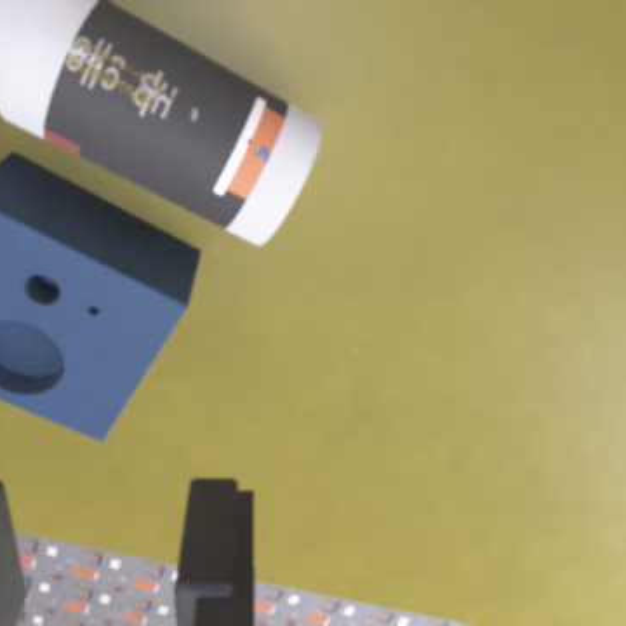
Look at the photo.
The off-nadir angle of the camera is 33 degrees.
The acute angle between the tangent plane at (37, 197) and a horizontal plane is 90 degrees.
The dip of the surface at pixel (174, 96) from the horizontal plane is 35 degrees.
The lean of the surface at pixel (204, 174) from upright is 84 degrees.
